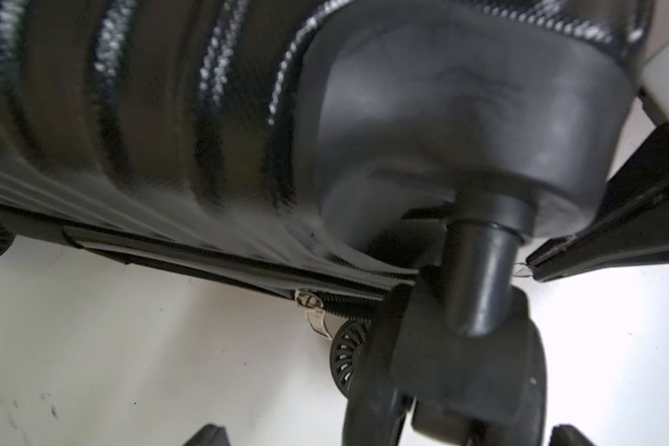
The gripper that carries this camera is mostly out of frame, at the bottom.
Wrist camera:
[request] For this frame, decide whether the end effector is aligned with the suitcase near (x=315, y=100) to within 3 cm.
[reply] no
